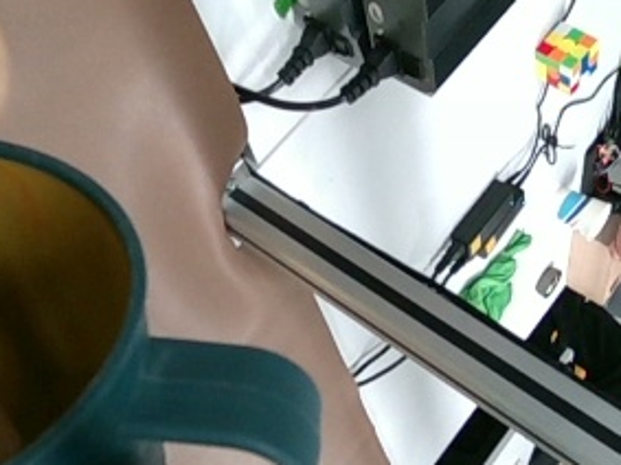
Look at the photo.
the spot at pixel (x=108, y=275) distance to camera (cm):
15
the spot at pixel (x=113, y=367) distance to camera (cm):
12
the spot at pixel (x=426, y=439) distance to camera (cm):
156
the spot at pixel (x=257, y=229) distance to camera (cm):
64
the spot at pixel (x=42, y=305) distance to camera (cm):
17
